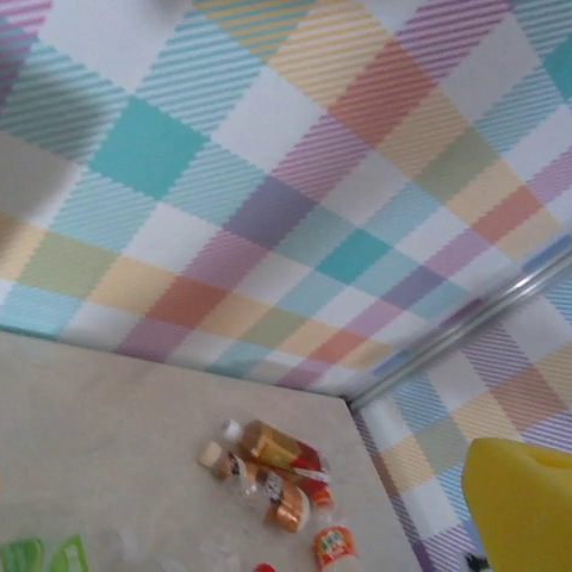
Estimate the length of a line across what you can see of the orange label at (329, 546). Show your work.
Actual span: about 5.5 cm
Opposite edges: (315, 552), (352, 538)
Span in pixels = sqrt((352 - 315)^2 + (552 - 538)^2) = 40 px
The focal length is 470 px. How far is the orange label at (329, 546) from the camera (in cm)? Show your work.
Depth = focal length * actual span / span in pixels = 470 * 5.5 / 40 = 64.6 cm
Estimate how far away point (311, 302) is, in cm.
73.2
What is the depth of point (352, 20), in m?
0.414
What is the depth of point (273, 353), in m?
0.814
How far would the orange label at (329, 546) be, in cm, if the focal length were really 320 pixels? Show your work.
Depth = focal length * actual span / span in pixels = 320 * 5.5 / 40 = 44.0 cm
